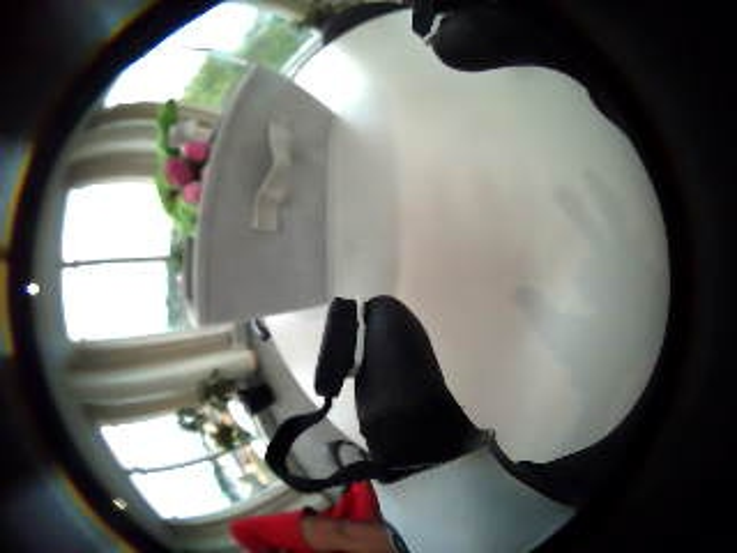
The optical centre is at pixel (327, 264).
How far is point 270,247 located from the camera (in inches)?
6.62

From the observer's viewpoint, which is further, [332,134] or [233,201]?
[332,134]

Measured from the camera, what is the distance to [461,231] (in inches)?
5.01

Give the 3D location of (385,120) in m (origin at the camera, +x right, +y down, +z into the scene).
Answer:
(0.072, -0.177, 0.175)

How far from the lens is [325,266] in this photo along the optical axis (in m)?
0.23

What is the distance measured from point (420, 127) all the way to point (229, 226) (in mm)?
215

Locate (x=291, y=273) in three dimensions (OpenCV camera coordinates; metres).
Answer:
(-0.038, 0.009, 0.187)

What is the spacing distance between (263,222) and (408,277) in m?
0.15

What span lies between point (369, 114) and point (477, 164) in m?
0.16

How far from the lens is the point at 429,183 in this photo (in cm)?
14.6

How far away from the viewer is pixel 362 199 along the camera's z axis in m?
0.20

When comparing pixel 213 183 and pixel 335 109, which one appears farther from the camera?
pixel 335 109

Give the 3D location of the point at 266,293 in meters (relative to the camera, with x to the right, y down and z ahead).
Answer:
(-0.058, 0.028, 0.164)

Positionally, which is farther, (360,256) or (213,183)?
(360,256)

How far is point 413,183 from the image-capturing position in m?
0.16

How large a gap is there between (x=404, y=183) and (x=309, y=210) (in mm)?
110

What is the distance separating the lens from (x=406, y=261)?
0.16 meters

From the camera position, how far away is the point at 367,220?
194 millimetres

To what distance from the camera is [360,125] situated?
20.1 cm

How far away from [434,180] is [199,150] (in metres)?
0.25

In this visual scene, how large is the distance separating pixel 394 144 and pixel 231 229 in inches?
7.55
